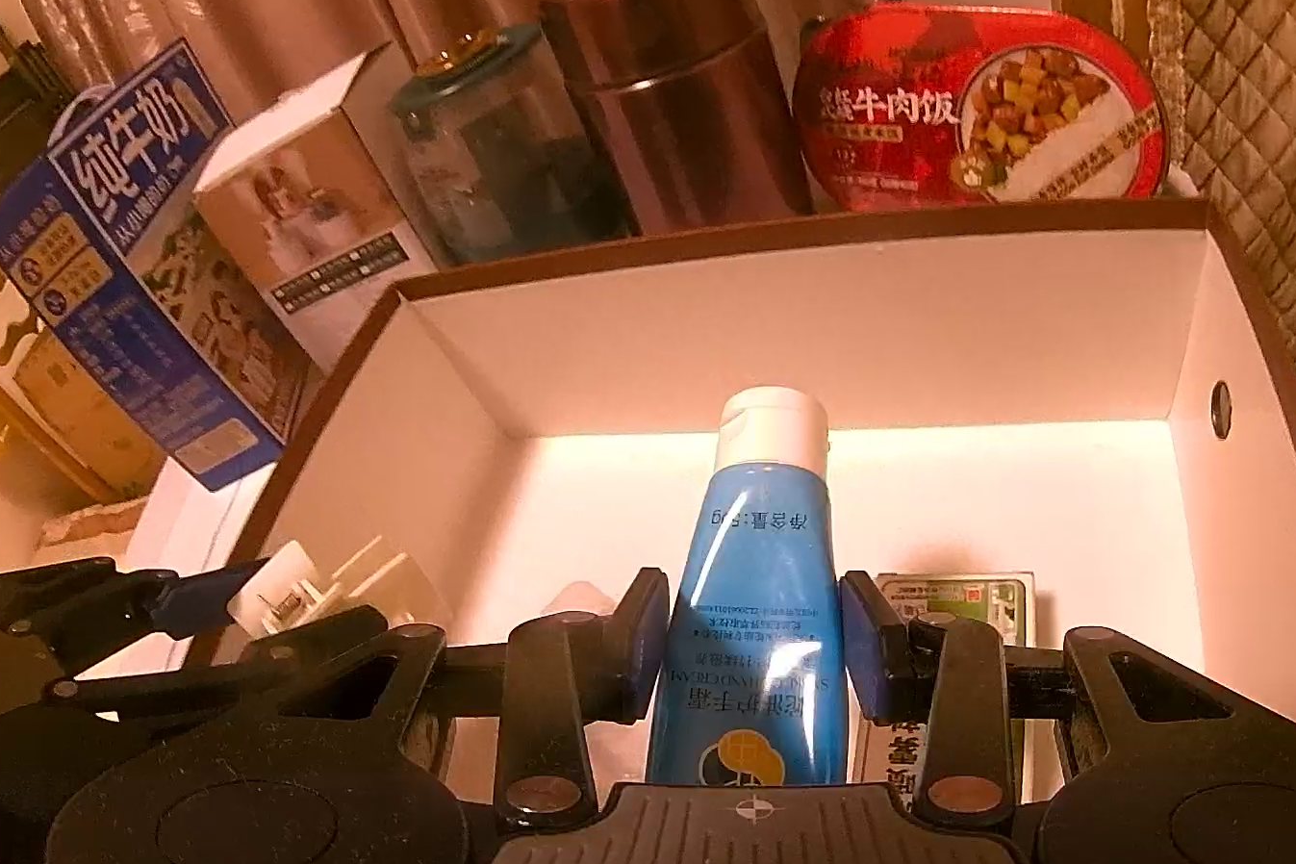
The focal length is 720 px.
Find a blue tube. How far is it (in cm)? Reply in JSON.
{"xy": [752, 684], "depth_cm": 11.8}
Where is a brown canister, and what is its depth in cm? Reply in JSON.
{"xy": [656, 29], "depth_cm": 30.4}
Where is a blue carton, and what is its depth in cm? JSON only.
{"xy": [207, 337], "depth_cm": 36.7}
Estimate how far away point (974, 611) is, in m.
0.222
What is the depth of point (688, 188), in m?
0.369
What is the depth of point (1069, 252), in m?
0.222
